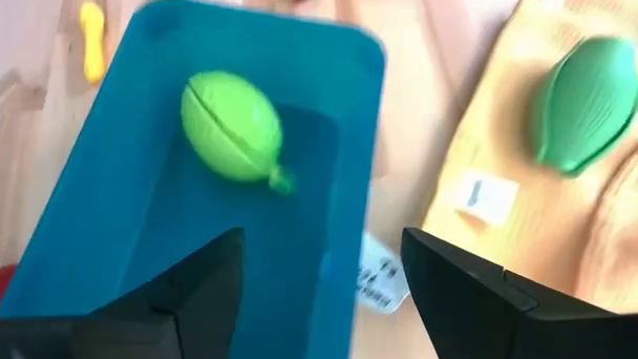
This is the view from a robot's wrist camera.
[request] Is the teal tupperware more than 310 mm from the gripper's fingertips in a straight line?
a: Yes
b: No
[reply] b
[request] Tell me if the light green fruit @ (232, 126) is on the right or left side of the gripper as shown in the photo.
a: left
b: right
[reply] a
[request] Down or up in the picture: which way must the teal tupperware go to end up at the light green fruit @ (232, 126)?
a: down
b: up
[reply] b
